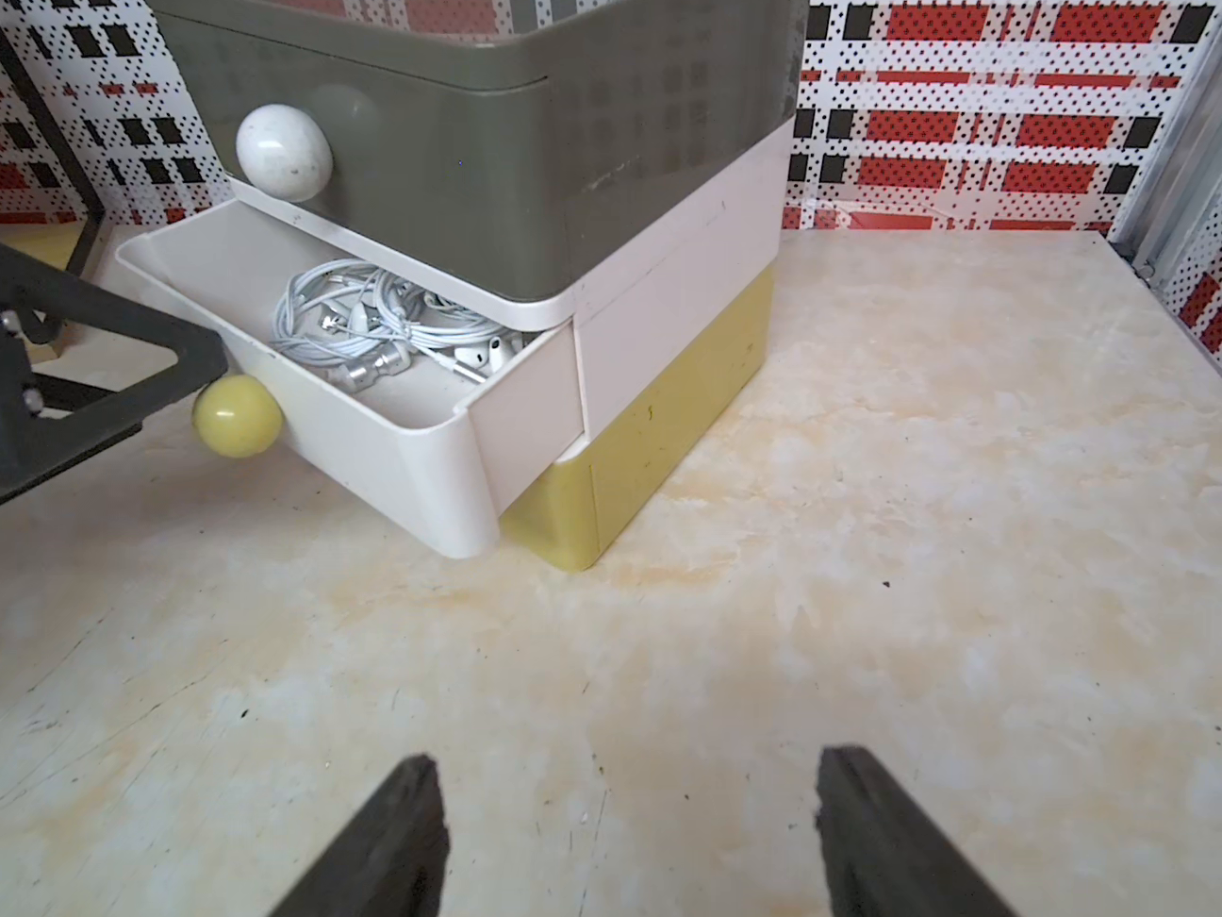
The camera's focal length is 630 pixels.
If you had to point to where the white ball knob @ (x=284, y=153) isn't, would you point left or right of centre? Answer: Right.
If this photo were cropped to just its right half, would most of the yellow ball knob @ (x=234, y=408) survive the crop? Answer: No.
